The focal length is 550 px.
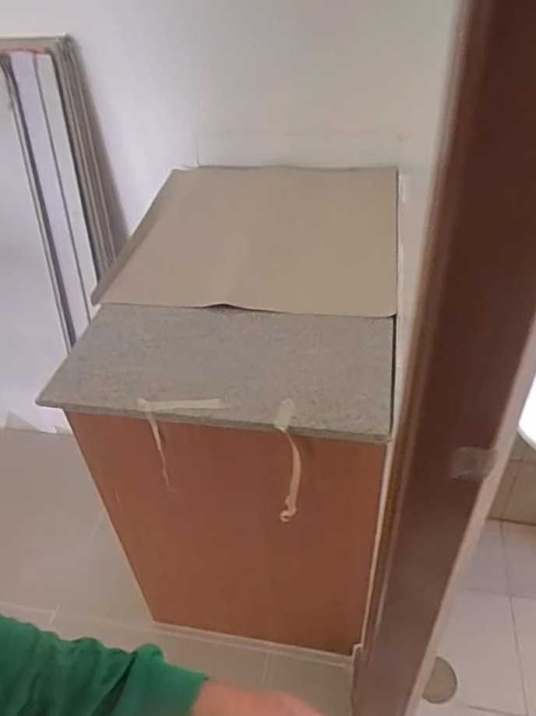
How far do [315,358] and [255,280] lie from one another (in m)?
0.525

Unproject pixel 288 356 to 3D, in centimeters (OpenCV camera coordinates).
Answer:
(3.7, -0.3, 98.5)

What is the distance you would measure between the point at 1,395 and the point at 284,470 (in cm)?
139.3

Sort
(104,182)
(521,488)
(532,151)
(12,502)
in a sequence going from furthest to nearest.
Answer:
(12,502)
(104,182)
(521,488)
(532,151)

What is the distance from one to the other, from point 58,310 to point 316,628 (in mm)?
1250

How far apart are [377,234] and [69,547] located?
1.554 meters

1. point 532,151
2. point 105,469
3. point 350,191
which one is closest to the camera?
point 532,151

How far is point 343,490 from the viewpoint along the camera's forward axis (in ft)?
3.291

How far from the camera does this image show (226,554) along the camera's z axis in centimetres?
110.4

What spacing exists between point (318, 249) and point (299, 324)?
0.444m

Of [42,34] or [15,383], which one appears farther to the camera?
[15,383]

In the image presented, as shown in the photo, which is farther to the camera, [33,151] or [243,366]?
[33,151]

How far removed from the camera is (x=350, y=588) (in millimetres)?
1175

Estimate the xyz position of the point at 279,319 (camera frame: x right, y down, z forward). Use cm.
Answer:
(2.2, -7.4, 106.2)

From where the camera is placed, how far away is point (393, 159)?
4.914ft

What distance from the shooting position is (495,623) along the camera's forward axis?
4.742 ft

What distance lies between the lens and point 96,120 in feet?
5.172

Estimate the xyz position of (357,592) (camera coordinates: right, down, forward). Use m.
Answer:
(0.190, 0.498, 1.180)

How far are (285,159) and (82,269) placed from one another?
2.287ft

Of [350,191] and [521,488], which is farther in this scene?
[521,488]

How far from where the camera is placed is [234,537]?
3.539 ft

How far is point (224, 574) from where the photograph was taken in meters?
1.138

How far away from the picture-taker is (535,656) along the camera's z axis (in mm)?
1391
